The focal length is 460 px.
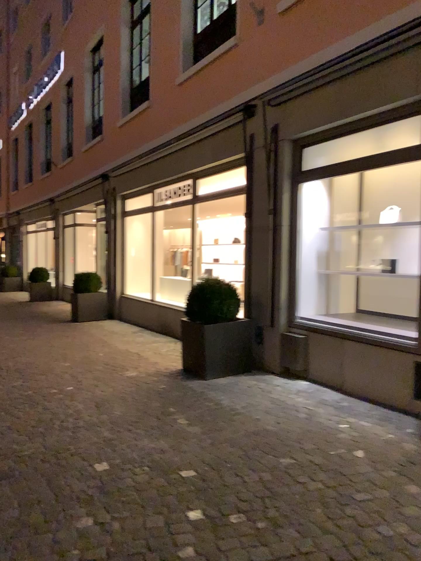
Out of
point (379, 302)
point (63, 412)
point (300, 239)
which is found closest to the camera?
point (63, 412)

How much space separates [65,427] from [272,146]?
11.1 feet

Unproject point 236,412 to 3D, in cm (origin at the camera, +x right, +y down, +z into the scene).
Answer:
(23, 116, 392)

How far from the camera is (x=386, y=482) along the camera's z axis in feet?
8.58

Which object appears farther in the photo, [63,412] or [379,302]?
[379,302]

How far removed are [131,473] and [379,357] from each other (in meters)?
2.37

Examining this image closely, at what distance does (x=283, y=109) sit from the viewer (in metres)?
4.88

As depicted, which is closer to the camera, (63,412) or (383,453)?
(383,453)

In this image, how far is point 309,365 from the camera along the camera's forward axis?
475cm

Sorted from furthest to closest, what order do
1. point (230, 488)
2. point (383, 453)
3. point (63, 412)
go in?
point (63, 412) > point (383, 453) > point (230, 488)

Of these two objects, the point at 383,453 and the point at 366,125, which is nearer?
the point at 383,453

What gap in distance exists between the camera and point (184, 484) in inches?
105

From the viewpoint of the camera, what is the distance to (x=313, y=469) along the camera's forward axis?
2.81m

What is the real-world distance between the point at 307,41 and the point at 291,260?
2.16 metres

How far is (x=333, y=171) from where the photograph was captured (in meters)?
4.43

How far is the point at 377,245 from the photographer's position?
15.3 feet

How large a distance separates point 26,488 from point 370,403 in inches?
113

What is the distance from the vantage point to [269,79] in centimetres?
480

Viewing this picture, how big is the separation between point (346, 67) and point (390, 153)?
847mm

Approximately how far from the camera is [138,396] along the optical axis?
14.4 feet

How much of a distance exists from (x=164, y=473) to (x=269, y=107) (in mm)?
3760

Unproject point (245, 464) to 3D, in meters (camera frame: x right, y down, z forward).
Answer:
(0.22, 1.19, 2.91)

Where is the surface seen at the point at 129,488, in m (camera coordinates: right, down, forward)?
(-0.46, 1.22, 2.64)
